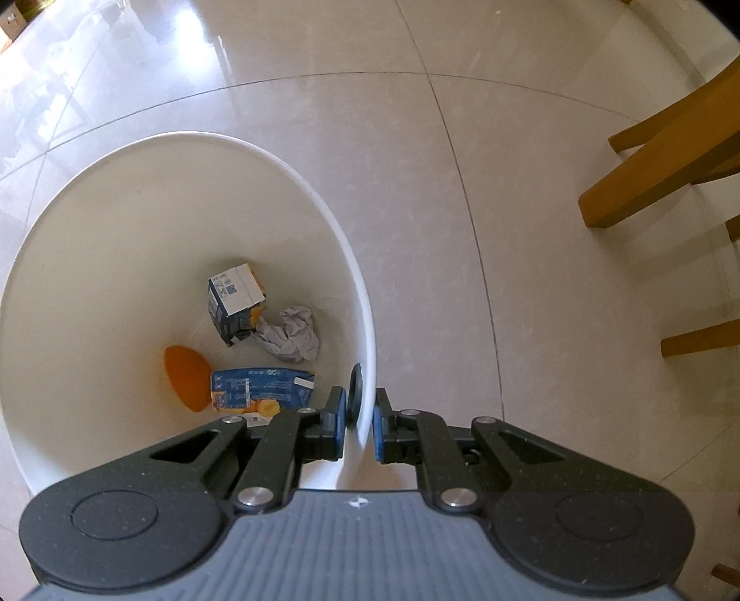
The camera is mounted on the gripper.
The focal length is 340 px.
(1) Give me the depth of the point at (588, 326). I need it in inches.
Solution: 16.1 inches
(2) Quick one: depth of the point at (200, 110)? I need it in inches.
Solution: 16.6 inches
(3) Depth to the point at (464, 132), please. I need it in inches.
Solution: 17.4 inches
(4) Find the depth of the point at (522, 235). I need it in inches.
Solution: 16.6 inches
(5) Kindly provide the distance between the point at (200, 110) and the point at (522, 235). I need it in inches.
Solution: 19.2 inches
